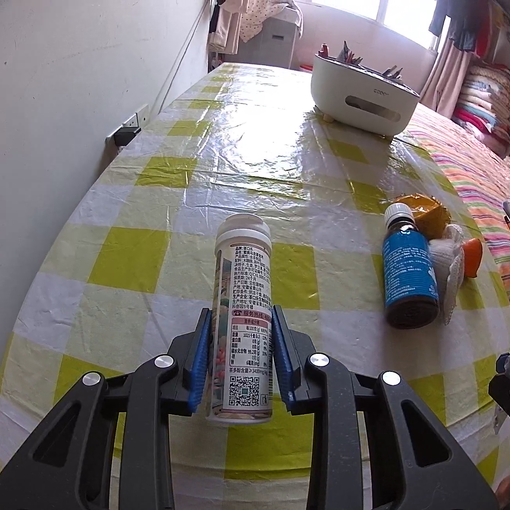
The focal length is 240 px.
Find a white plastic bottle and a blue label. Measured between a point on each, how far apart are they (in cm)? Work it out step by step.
White plastic bottle: pixel (241, 360), depth ≈ 9.0 cm
Blue label: pixel (409, 273), depth ≈ 14.0 cm
Difference in the image plane ≈ 12.3 cm
Depth difference = 14.0 − 9.0 = 5.0 cm
Total distance = √(difference in the image plane² + depth difference²) = √(12.3² + 5.0²) = 13.3 cm
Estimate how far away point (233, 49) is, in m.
1.159
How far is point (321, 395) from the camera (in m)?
0.067
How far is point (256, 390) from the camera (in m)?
0.086
